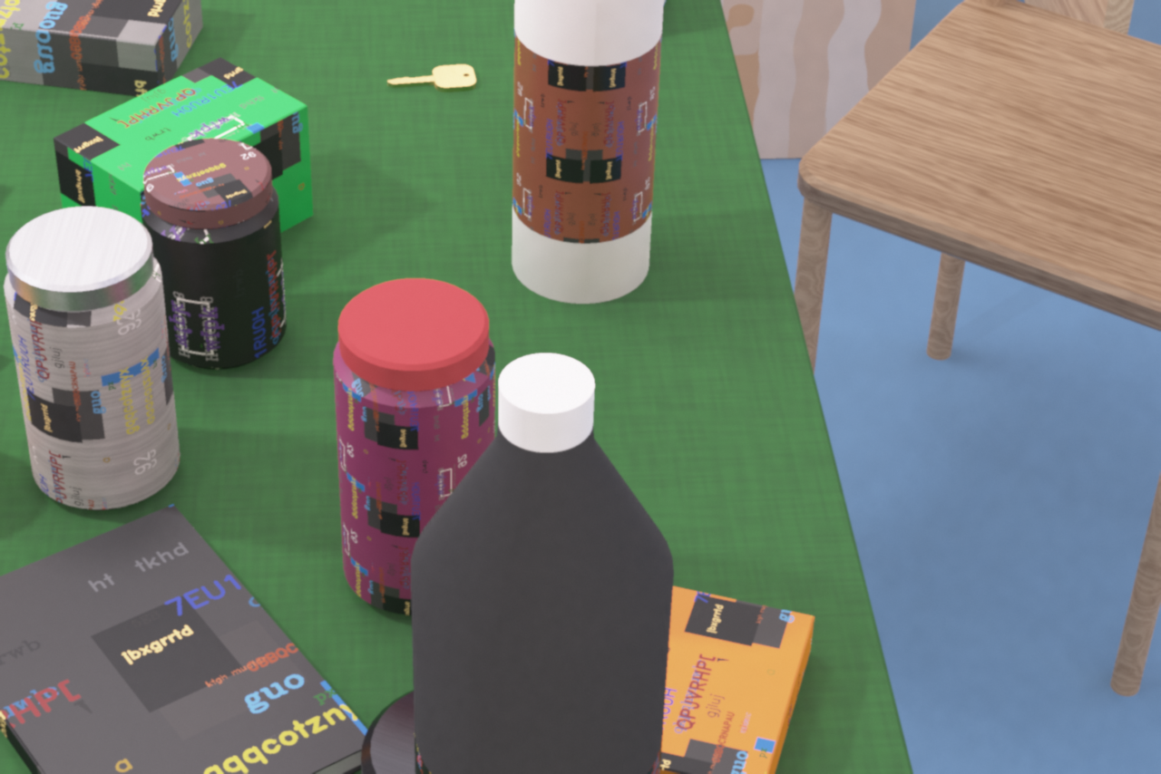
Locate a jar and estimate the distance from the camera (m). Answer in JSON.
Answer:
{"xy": [217, 251], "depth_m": 1.194}

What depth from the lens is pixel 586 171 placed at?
1.247m

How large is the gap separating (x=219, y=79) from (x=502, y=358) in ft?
0.764

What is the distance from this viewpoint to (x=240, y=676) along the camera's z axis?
106.0 cm

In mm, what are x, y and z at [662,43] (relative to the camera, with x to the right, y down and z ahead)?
(52, -217, 1516)

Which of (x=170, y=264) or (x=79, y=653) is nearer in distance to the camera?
(x=79, y=653)

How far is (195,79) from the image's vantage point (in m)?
1.329

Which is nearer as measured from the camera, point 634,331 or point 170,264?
point 170,264

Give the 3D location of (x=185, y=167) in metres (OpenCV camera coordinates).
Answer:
(-0.199, -0.111, 1.206)

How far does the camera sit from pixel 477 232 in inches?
53.16

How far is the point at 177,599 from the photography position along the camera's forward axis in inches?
43.17

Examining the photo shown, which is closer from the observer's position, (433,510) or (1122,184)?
(433,510)

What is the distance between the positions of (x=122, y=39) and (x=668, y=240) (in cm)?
35.4

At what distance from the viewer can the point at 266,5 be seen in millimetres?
1539

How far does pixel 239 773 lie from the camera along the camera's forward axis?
3.333 feet

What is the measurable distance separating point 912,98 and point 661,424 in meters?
1.159

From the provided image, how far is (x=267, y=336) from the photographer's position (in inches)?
48.96

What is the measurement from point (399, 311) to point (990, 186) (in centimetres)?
124.5
